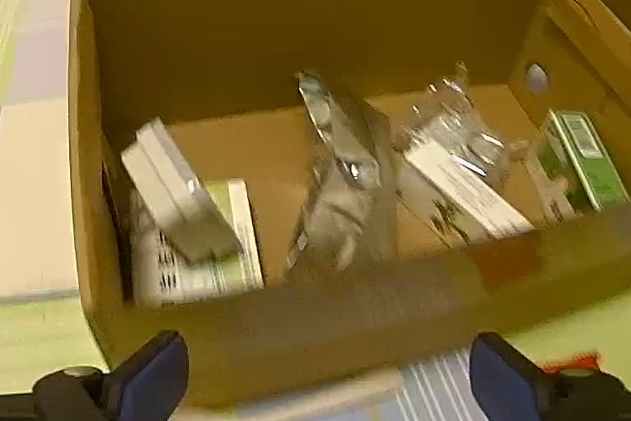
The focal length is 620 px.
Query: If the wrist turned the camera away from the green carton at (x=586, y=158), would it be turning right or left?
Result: Left
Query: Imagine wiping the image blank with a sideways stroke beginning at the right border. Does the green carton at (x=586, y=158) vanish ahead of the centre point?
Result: Yes
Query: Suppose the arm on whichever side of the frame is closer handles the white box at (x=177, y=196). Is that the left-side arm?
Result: Yes
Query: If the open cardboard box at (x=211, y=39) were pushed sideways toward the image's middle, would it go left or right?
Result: Right
